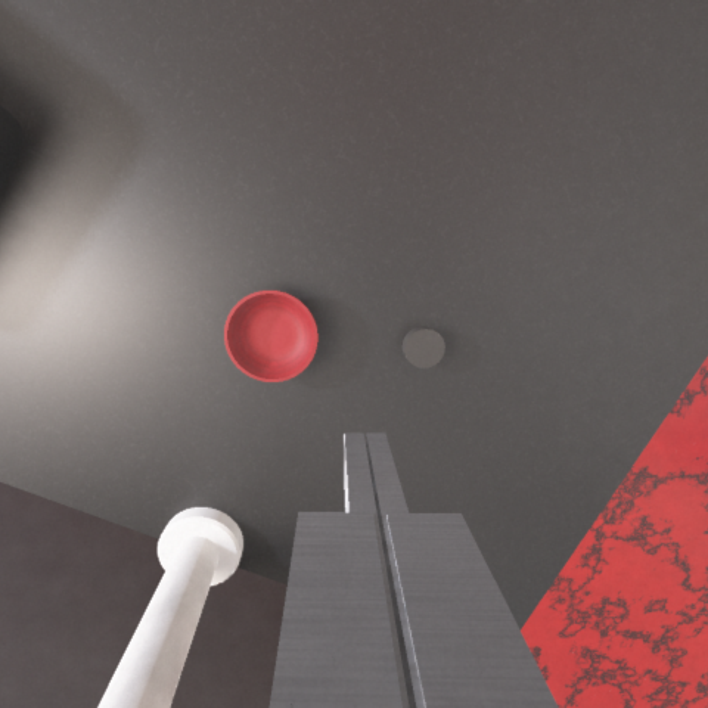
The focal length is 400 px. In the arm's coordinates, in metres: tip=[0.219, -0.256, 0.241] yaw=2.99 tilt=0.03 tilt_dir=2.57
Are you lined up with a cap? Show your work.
Cap: at (424, 347)
Where the gripper would land: (337, 321)
Offset right in the image: about 0.085 m
Offset up in the image: about -0.022 m
Image right, in the arm's axes = (cos(yaw), sin(yaw)) = (cos(2.99), sin(2.99)) = (-0.989, 0.151)
Image up, in the arm's axes = (-sin(yaw), cos(yaw)) = (-0.151, -0.989)
Move = offset right * image right + offset up * image up = 0.085 * (-0.989, 0.151) + (-0.022) * (-0.151, -0.989) = (-0.081, 0.035) m
Target = tip + move = (0.219, -0.256) + (-0.081, 0.035) = (0.138, -0.221) m
Length of the move = sqrt((-0.081)^2 + 0.035^2) = 0.088 m
Lined up (within 0.02 m)? 0.088 >= 0.02, so no
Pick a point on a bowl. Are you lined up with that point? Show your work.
Bowl: at (270, 335)
Where the gripper would land: (337, 321)
Offset right in the image: about -0.066 m
Offset up in the image: about -0.013 m
Image right, in the arm's axes = (cos(yaw), sin(yaw)) = (cos(2.99), sin(2.99)) = (-0.989, 0.151)
Image up, in the arm's axes = (-sin(yaw), cos(yaw)) = (-0.151, -0.989)
Move = offset right * image right + offset up * image up = -0.066 * (-0.989, 0.151) + (-0.013) * (-0.151, -0.989) = (0.067, 0.003) m
Target = tip + move = (0.219, -0.256) + (0.067, 0.003) = (0.286, -0.253) m
Length of the move = sqrt(0.067^2 + 0.003^2) = 0.067 m
Lined up (within 0.02 m)? 0.067 >= 0.02, so no
